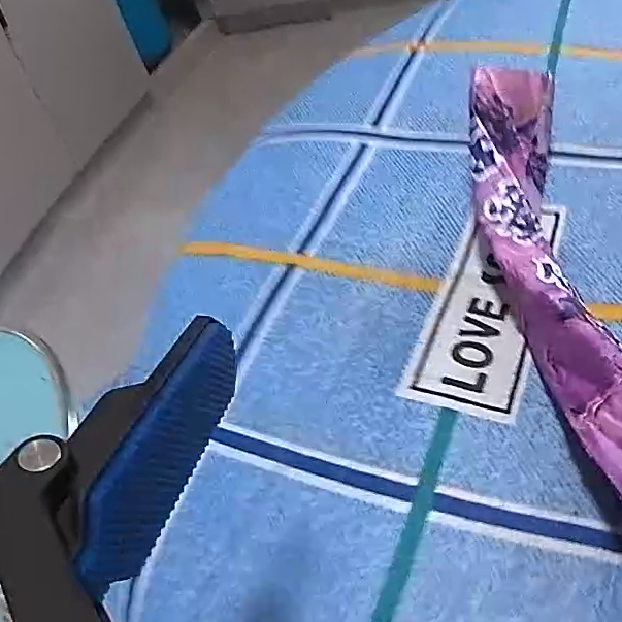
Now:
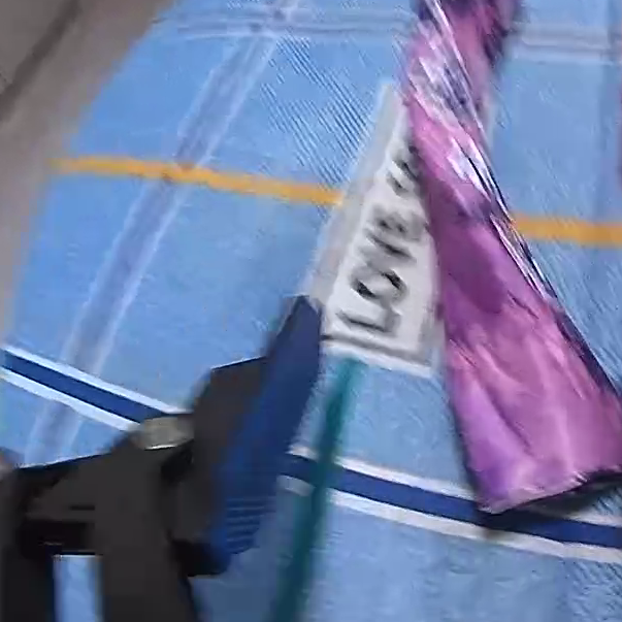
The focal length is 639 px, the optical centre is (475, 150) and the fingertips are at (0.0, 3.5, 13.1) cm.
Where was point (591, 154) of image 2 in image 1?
out of view
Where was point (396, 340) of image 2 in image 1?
[485, 397]
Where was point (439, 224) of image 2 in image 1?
[526, 304]
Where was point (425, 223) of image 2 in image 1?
[507, 304]
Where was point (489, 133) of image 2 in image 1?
[558, 235]
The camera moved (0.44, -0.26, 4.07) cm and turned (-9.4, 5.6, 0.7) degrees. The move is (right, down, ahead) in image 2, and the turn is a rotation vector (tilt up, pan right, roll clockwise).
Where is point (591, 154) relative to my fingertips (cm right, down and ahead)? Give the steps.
In image 1: out of view, so can't triangulate
Estimated depth ≈ 18.5 cm
Right of the camera = (x - centre x) · depth / focal length = (591 - 475) · 18.5 / 639 = 3.4 cm
Down from the camera = (y - centre y) · depth / focal length = (154 - 150) · 18.5 / 639 = 0.1 cm
Offset = (right, down, depth) - fingertips = (3.4, 0.1, 18.5) - (0.0, 3.5, 13.1) = (3.4, -3.4, 5.4) cm
Between the fingers? no
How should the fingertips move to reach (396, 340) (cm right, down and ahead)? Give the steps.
In image 1: (485, 397)
Lens distortion: too large to triangulate
Estimated depth ≈ 14.7 cm
Right of the camera ≈ -1.9 cm
Down from the camera ≈ 4.5 cm
Offset = (right, down, depth) - fingertips = (-1.9, 4.5, 14.7) - (0.0, 3.5, 13.1) = (-1.9, 1.0, 1.6) cm
Between the fingers? maybe
